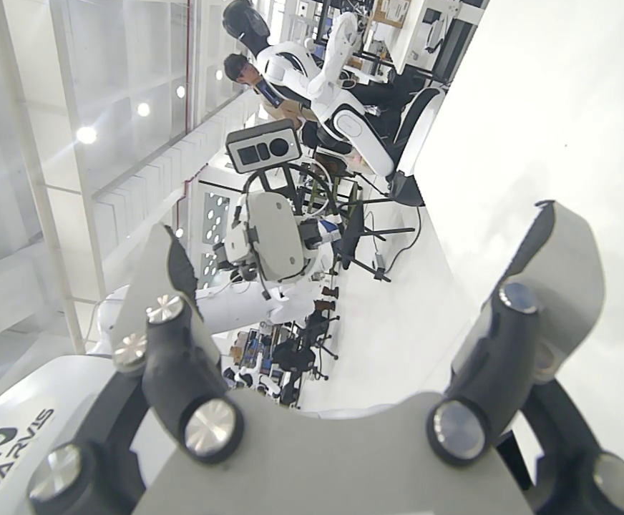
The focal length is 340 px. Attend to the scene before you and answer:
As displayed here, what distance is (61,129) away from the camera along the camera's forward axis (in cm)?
359.5

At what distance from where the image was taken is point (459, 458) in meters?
0.055

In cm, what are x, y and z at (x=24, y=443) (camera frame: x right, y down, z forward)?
(-28.1, 17.9, 38.3)

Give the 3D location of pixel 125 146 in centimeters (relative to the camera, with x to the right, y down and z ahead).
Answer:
(-270.5, -170.0, 486.5)

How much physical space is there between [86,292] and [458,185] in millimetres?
5591

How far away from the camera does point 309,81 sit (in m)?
1.531

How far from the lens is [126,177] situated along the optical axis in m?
5.085

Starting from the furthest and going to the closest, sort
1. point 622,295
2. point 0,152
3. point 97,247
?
point 97,247 > point 0,152 > point 622,295

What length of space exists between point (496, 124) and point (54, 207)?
199.08 inches

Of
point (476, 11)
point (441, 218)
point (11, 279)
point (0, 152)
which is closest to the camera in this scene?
point (441, 218)

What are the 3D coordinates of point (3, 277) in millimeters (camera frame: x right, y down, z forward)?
(-3374, 169, 4014)

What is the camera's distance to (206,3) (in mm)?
4846

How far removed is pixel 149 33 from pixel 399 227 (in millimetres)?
4533

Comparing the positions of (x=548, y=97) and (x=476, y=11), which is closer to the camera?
(x=548, y=97)

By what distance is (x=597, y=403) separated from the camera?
0.196 metres

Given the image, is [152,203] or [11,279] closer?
[11,279]

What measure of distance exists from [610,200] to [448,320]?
68.38 inches

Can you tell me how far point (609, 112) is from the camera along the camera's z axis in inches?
8.05

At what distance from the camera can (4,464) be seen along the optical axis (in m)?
0.370

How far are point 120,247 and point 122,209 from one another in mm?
698

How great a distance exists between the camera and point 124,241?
5253 millimetres

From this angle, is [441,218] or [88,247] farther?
[88,247]

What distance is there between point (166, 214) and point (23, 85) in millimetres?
2898
